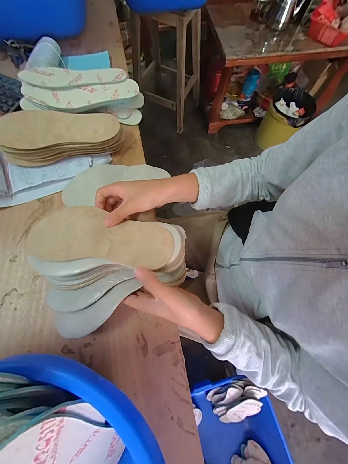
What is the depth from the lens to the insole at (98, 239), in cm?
26.6
